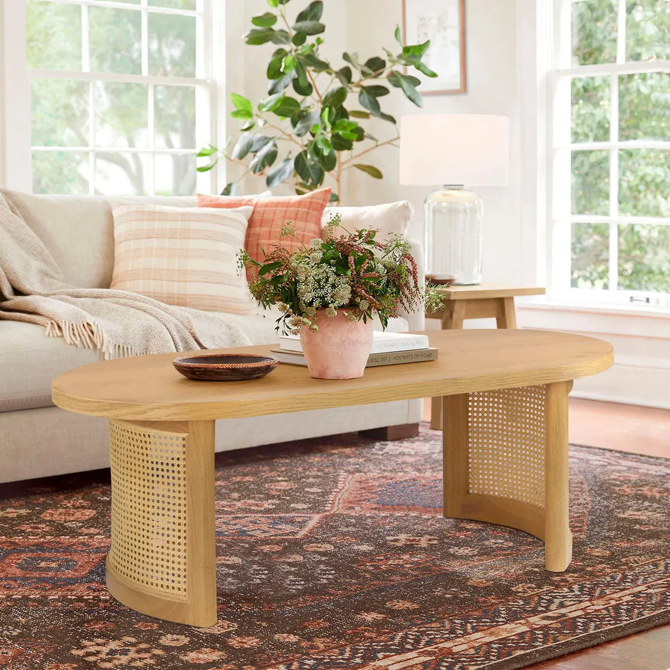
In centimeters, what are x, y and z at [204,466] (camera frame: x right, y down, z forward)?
(-27, 27, 343)

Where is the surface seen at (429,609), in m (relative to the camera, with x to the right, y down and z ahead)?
(0.20, 0.59, 3.61)

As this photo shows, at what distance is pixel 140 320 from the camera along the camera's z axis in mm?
5602

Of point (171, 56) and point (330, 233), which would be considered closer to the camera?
point (330, 233)

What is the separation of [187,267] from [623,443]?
1818mm

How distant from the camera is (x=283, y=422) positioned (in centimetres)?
594

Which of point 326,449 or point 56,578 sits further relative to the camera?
point 326,449

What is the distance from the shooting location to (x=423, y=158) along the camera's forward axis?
23.7 feet

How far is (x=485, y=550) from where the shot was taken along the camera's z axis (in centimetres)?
431

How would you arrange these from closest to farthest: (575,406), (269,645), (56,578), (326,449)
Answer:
1. (269,645)
2. (56,578)
3. (326,449)
4. (575,406)

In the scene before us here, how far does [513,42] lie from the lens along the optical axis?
8.55 metres

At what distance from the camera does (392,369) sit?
3.98m

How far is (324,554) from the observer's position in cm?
424

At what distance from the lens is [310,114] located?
8.66 meters

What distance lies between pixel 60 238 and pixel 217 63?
9.58 ft

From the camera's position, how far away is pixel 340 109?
8.62m

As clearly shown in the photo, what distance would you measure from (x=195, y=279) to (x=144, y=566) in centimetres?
282

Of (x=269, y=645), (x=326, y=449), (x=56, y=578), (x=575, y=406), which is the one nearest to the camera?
(x=269, y=645)

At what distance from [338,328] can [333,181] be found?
6090 millimetres

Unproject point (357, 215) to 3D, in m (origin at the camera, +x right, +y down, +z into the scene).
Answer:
(0.09, -0.48, 6.82)

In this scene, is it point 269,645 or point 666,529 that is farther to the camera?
point 666,529

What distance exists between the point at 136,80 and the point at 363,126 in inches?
59.9

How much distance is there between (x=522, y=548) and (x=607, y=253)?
4.13 meters
